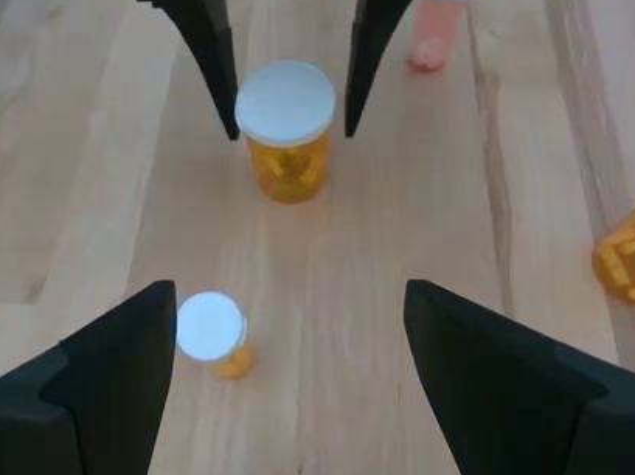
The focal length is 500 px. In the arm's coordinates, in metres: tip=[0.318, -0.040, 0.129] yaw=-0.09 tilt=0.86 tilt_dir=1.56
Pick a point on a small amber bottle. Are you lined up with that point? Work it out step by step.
Small amber bottle: pixel (286, 98)
Going straight down, the gripper lands at: (299, 404)
Error right in the image ≈ 0.001 m
Error up in the image ≈ 0.119 m
Image right, in the arm's axes = (cos(yaw), sin(yaw)) = (cos(-0.09), sin(-0.09)) = (0.996, -0.090)
Image up, in the arm's axes = (-sin(yaw), cos(yaw)) = (0.090, 0.996)
Move = error right × image right + error up × image up = 0.001 × (0.996, -0.090) + 0.119 × (0.090, 0.996) = (0.012, 0.118) m
New position = tip + move = (0.318, -0.040) + (0.012, 0.118) = (0.330, 0.078) m
Length of the move = √(0.012² + 0.118²) = 0.119 m
Lined up (within 0.02 m)? 0.119 ≥ 0.02, so no
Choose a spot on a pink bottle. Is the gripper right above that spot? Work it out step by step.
Pink bottle: pixel (441, 3)
Going straight down, the gripper lands at: (299, 404)
Error right in the image ≈ 0.084 m
Error up in the image ≈ 0.184 m
Image right, in the arm's axes = (cos(yaw), sin(yaw)) = (cos(-0.09), sin(-0.09)) = (0.996, -0.090)
Image up, in the arm's axes = (-sin(yaw), cos(yaw)) = (0.090, 0.996)
Move = error right × image right + error up × image up = 0.084 × (0.996, -0.090) + 0.184 × (0.090, 0.996) = (0.100, 0.176) m
New position = tip + move = (0.318, -0.040) + (0.100, 0.176) = (0.418, 0.136) m
Length of the move = √(0.100² + 0.176²) = 0.202 m
Lined up (within 0.02 m)? 0.202 ≥ 0.02, so no
